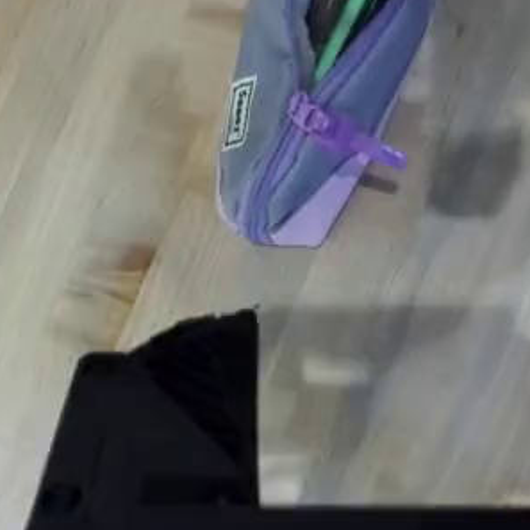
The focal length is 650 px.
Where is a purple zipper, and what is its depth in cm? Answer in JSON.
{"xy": [341, 74], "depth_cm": 30.1}
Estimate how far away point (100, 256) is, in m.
0.41
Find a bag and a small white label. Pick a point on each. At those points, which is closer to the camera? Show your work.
Bag: pixel (302, 145), depth ~ 31.2 cm
Small white label: pixel (241, 95), depth ~ 35.4 cm
Comparison: 31.2 < 35.4
Closer to the camera: bag
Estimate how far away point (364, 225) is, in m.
0.39
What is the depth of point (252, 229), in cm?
35.3
